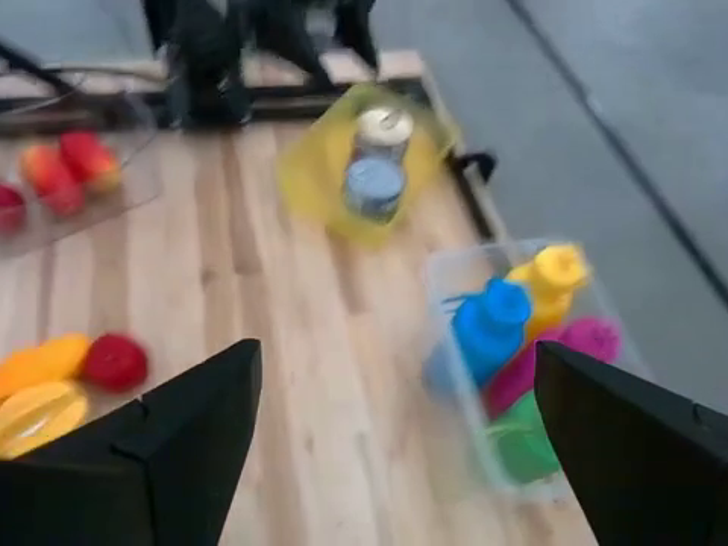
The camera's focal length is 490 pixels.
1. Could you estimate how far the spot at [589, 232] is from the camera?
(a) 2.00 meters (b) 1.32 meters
a
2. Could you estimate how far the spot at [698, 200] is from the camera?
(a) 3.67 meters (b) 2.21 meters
b
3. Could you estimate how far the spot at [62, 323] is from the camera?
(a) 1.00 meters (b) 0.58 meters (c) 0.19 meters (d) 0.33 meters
b
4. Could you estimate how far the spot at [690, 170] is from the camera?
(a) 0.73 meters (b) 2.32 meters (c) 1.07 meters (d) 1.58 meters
b
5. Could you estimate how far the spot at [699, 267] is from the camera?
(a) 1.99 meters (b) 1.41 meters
a
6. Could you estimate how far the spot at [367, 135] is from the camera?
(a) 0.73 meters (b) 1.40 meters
a
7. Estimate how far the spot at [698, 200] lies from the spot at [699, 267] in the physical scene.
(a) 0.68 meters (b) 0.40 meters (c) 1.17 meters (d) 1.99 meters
b
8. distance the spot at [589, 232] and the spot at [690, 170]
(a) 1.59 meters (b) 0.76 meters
b
